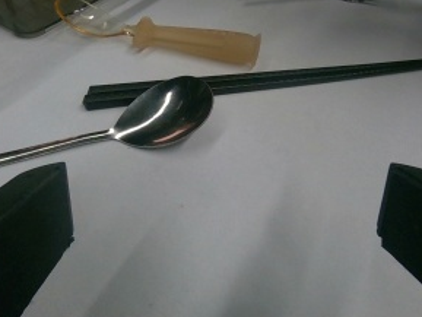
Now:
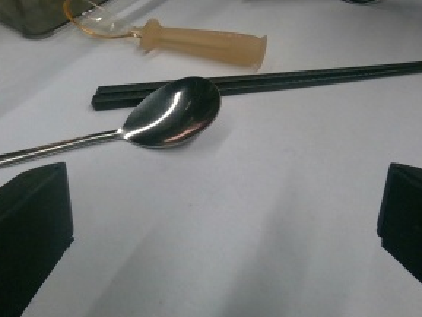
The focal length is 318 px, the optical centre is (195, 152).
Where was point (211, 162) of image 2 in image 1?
[203, 162]
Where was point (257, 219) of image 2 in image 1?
[250, 220]
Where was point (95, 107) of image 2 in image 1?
[87, 107]
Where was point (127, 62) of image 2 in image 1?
[120, 60]
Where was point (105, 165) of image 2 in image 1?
[96, 166]
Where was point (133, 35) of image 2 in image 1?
[126, 34]
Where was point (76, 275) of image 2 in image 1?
[65, 277]
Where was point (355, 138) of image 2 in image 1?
[349, 137]
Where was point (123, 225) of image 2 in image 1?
[113, 227]
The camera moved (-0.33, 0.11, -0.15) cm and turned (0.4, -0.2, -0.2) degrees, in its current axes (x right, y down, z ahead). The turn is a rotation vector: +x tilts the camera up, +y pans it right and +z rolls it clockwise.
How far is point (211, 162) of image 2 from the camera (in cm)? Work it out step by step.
Same point in image 1: (203, 162)
Lens distortion: small
Corrected for the turn = (203, 162) rotated by (-0.4, 0.2, 0.2) degrees = (204, 164)
Disparity in x = 204 - 211 = -7 px, too small to triangulate
Depth by eye ≈ 15.8 cm
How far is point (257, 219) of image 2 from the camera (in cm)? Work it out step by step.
Same point in image 1: (250, 220)
Lens distortion: small
Corrected for the turn = (250, 220) rotated by (-0.4, 0.2, 0.2) degrees = (251, 223)
Disparity in x = 251 - 257 = -6 px, too small to triangulate
Depth by eye ≈ 14.2 cm
